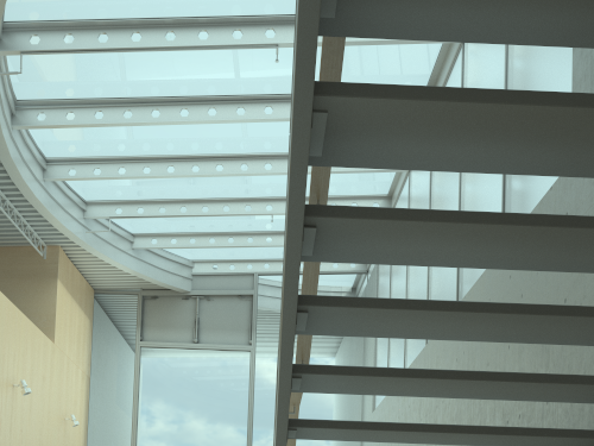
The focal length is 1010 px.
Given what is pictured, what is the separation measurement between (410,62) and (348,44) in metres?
1.14

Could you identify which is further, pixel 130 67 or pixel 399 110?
pixel 130 67

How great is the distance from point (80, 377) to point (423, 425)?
41.5 ft

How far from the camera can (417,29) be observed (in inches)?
109

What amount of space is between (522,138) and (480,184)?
5.54 m

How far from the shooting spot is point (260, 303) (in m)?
17.7

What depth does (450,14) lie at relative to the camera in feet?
8.87

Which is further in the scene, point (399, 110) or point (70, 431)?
point (70, 431)

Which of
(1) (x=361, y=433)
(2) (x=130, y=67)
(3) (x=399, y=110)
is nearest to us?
(3) (x=399, y=110)

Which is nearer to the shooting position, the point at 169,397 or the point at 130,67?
the point at 130,67

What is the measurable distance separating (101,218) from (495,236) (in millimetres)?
11776

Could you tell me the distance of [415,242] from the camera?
11.1 feet

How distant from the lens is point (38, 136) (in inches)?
480

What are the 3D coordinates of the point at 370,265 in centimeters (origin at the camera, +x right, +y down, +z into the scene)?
(124, 73, 1758)

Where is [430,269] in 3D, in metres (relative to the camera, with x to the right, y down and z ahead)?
(1.40, 0.49, 10.78)

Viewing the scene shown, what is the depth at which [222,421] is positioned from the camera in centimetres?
1708

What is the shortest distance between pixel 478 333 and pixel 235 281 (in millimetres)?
14054

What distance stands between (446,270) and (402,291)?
128 inches

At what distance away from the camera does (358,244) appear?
344cm

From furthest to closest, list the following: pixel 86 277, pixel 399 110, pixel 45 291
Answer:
pixel 86 277 > pixel 45 291 > pixel 399 110

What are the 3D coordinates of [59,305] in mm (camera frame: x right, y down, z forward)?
(-3449, 1174, 14832)

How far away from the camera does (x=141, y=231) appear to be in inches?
633

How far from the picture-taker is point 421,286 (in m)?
11.4
